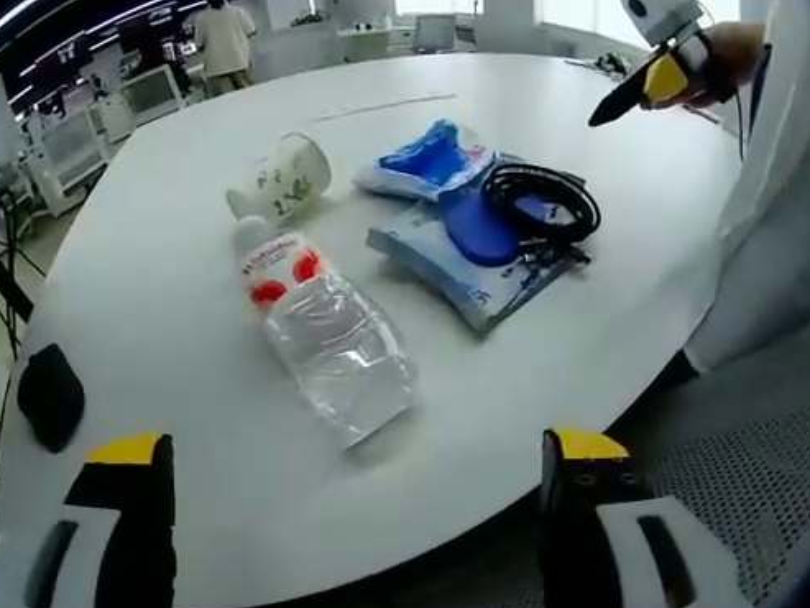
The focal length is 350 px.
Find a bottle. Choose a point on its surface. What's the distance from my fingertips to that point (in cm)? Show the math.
Where the fingertips would meet: at (351, 417), depth ≈ 12.4 cm
Bottle: at (337, 344), depth ≈ 16.3 cm
Ahead = object depth - fingertip depth = 16.3 - 12.4 = 3.9 cm
Right of the fingertips ≈ -0.7 cm
Down from the fingertips ≈ -2.2 cm
Total distance = sqrt(ahead^2 + right^2 + down^2) = sqrt(3.9^2 + (-0.7)^2 + (-2.2)^2) = 4.5 cm
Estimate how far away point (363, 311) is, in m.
0.172
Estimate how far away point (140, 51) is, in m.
2.140
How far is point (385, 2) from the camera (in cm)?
364.7
